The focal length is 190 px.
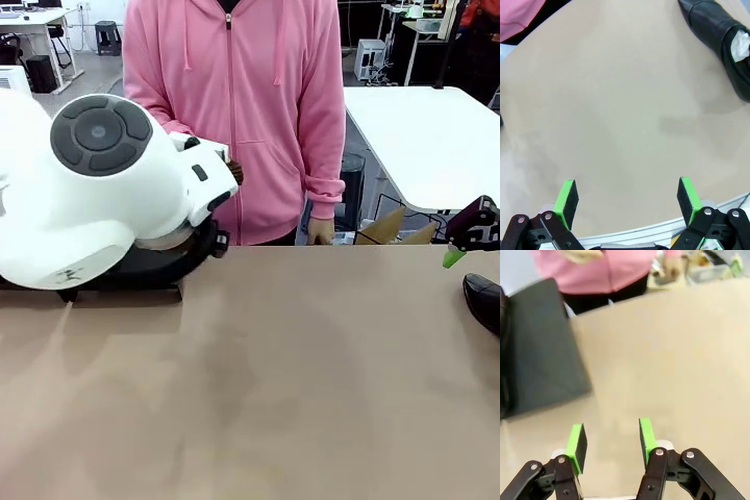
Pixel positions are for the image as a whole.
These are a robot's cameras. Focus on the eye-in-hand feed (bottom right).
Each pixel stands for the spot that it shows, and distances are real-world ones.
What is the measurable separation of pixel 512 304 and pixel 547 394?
20.3 cm

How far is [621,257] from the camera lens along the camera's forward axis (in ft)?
1.49

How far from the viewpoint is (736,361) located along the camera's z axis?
0.38m

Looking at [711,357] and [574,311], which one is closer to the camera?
[711,357]

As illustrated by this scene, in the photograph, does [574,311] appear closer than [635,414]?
No

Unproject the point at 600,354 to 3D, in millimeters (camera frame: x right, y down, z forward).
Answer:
(-51, -43, 398)

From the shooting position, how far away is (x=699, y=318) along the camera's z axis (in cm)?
41.1

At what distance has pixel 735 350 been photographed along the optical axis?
38.4cm

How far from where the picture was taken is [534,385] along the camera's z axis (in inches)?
12.30

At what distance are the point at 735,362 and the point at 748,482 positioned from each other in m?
0.27

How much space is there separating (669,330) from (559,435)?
1.059 ft

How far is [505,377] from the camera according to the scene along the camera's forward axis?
1.017 ft

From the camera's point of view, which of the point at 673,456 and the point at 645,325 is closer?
the point at 673,456

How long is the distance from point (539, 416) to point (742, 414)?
43.1cm

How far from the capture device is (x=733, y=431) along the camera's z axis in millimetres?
334

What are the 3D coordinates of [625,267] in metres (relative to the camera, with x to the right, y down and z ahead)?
(0.006, -0.314, 0.490)

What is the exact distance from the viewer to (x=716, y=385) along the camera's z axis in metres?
0.36

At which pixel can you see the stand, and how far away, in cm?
[541,349], 31.7 cm
